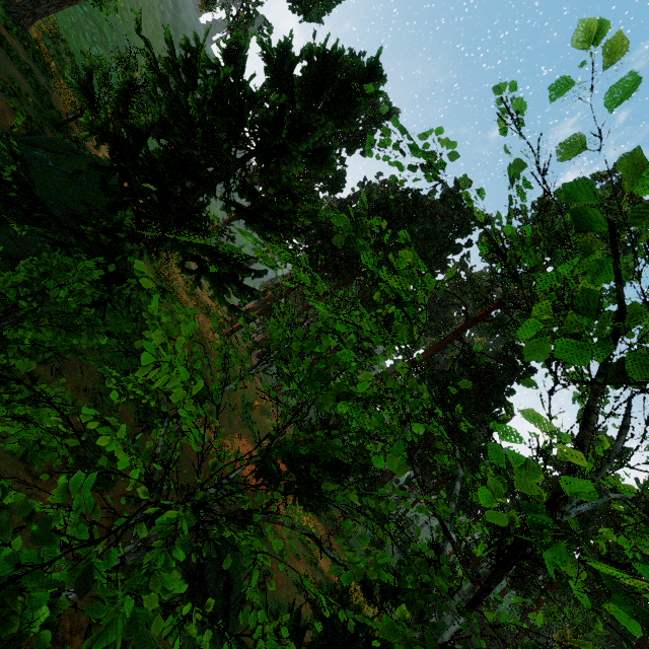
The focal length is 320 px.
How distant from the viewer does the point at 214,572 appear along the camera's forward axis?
36.1 ft

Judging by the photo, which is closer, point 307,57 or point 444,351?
point 307,57

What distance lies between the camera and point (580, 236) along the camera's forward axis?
9.69ft

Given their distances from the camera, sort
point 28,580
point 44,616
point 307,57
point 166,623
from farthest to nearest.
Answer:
point 307,57 > point 166,623 > point 44,616 > point 28,580

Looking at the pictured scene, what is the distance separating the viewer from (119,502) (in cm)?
939

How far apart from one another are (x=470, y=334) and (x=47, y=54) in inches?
3180

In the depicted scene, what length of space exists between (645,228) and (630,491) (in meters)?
7.48

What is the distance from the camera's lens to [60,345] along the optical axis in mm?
4230

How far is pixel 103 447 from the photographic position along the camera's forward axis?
413 inches

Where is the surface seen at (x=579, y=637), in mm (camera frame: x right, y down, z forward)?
(17892, 21947, 22766)

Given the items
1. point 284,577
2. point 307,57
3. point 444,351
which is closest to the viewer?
point 307,57

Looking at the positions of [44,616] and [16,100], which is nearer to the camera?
[44,616]

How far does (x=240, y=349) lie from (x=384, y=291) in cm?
3592

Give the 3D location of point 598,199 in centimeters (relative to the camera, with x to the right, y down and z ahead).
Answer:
(242, -110, 286)

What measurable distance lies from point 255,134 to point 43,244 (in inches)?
357

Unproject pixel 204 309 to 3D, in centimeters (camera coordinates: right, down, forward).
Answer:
(-977, -120, 2638)

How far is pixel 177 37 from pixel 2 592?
353 feet

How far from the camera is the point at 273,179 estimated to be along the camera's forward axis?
1035 centimetres

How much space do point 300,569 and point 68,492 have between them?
21720mm

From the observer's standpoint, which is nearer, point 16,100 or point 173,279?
point 16,100

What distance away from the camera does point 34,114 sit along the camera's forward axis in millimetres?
13438

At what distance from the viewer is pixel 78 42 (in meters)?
27.7

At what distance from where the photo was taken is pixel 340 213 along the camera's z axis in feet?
16.1
